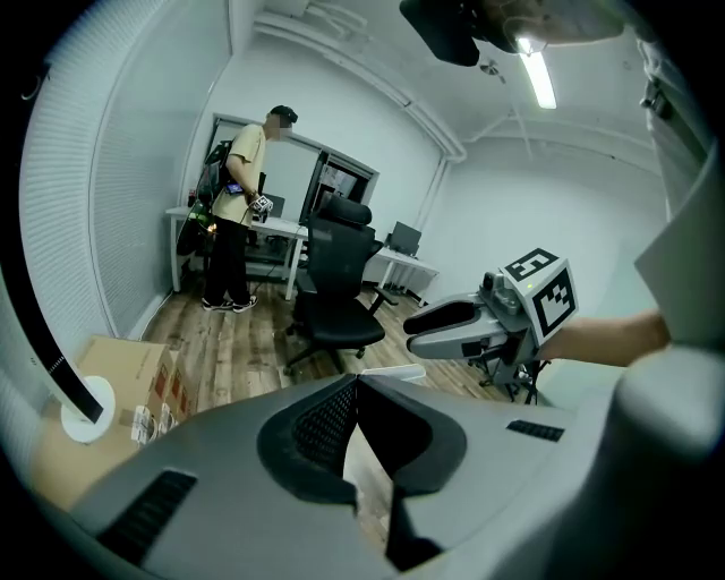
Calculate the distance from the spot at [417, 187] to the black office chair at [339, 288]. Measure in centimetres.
261.1 centimetres.
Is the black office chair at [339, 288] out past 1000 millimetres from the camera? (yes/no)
Yes.
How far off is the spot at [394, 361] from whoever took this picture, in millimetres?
1561 millimetres.
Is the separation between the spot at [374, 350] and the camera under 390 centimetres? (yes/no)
Yes.
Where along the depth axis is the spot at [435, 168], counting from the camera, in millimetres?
2698 millimetres.
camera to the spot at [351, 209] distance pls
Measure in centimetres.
118.2 centimetres.
